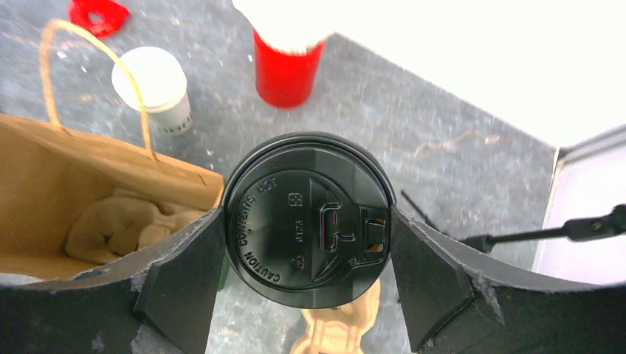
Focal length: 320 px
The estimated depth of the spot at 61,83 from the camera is 54.1 cm.
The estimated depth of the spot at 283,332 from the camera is 48.2 cm.
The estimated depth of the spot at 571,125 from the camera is 61.7 cm.
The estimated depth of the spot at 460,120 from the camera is 64.0 cm.
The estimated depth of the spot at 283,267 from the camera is 14.6 cm.
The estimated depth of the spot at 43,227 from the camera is 36.7 cm.
